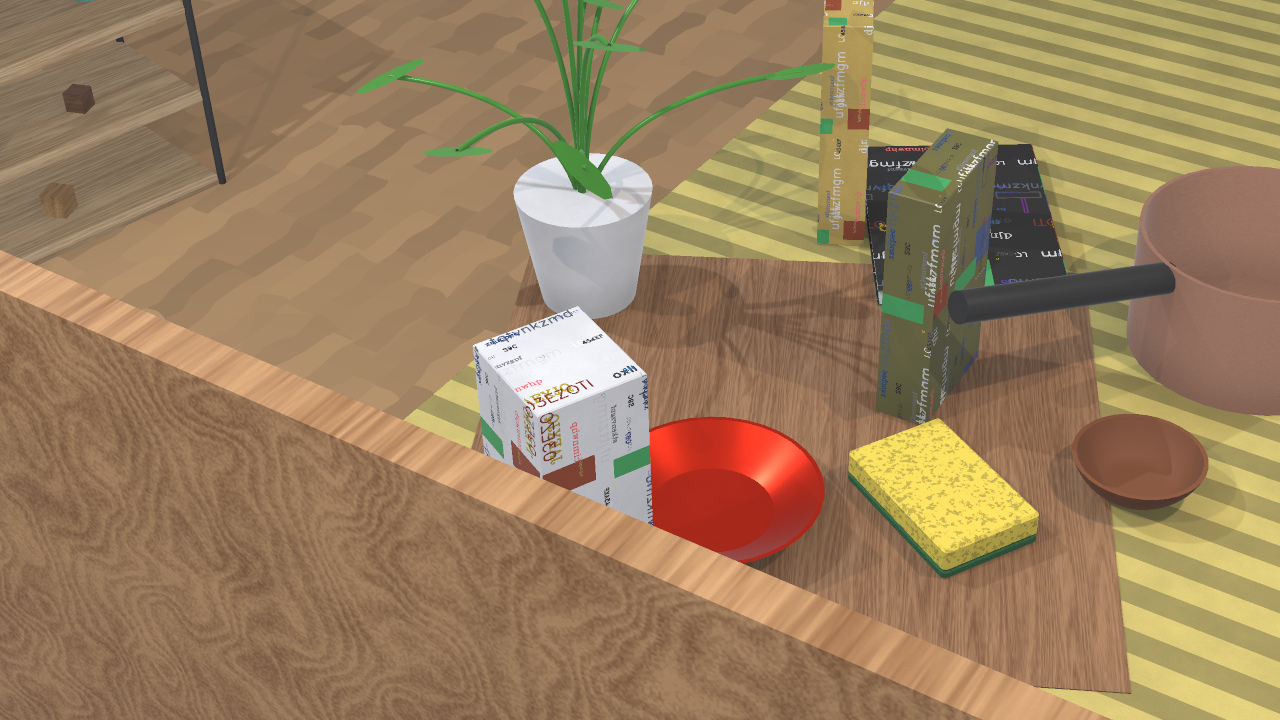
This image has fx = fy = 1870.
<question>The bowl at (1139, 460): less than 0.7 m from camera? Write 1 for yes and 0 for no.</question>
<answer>0</answer>
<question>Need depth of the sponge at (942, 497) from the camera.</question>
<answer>1.17 m.</answer>
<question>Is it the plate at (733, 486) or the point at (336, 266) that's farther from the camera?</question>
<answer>The point at (336, 266).</answer>
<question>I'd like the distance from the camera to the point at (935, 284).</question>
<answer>1.19 m.</answer>
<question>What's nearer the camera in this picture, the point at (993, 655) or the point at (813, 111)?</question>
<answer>The point at (993, 655).</answer>
